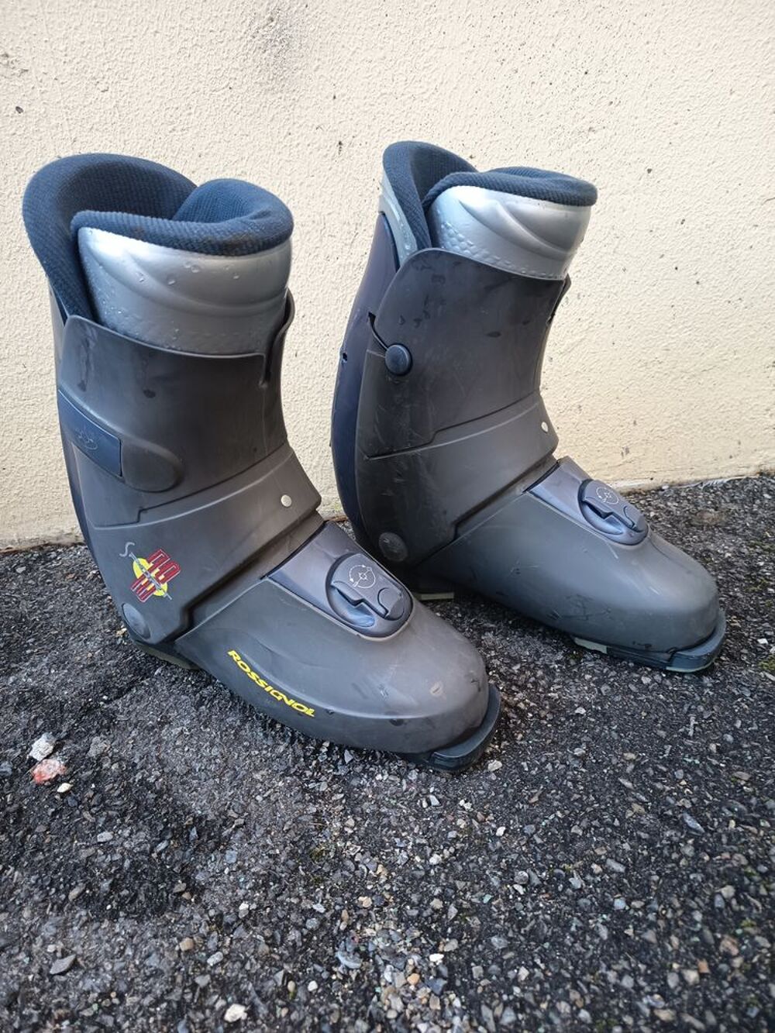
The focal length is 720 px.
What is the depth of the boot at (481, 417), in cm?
51.2
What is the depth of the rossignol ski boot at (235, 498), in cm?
43.3
